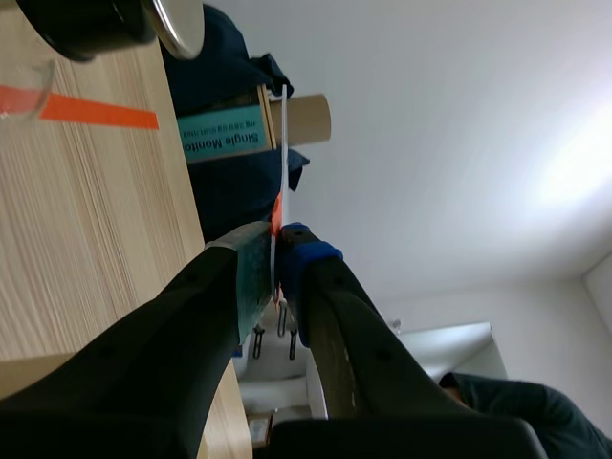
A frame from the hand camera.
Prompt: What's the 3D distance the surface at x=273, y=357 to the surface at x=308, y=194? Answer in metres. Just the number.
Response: 1.477

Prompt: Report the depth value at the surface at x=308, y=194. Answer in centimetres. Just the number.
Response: 149.2

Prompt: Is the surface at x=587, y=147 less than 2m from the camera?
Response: Yes.

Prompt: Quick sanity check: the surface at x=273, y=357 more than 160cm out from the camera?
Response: Yes.

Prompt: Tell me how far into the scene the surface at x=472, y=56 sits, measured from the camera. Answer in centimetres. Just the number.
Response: 100.2

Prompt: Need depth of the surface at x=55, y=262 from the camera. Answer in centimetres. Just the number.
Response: 24.8

